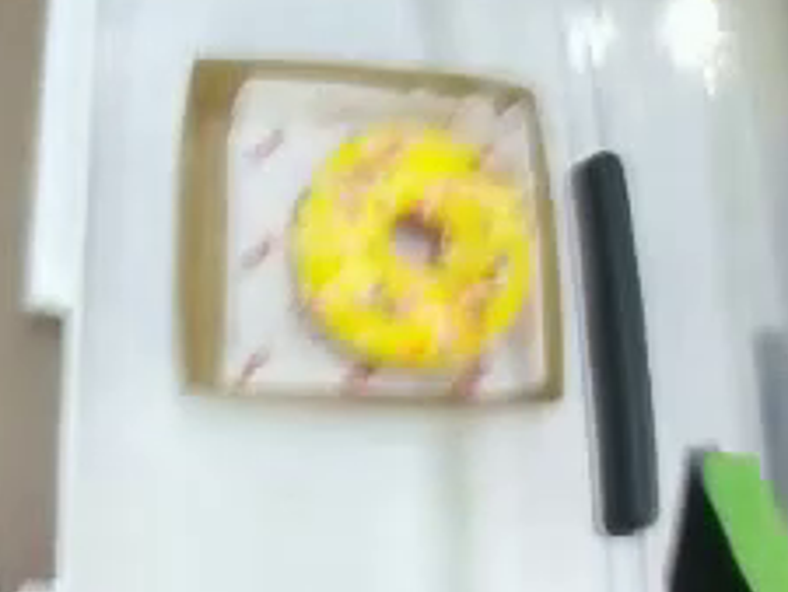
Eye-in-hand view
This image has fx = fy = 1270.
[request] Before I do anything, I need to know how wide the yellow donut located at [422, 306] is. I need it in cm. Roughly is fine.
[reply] 9
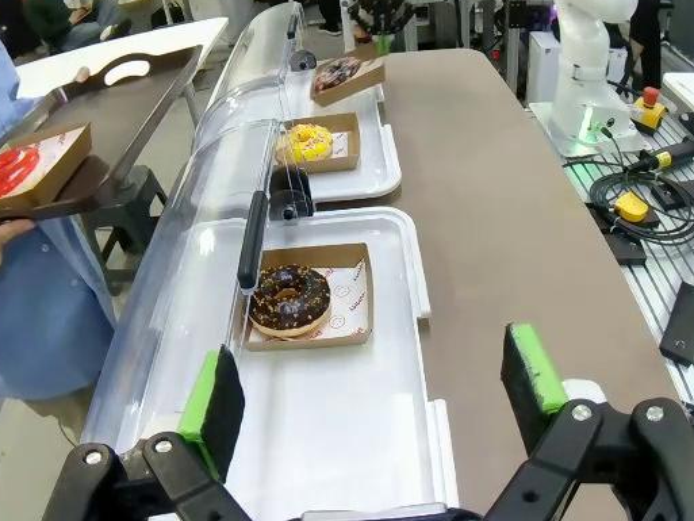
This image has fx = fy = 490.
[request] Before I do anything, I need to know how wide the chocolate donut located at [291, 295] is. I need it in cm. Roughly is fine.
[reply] 8
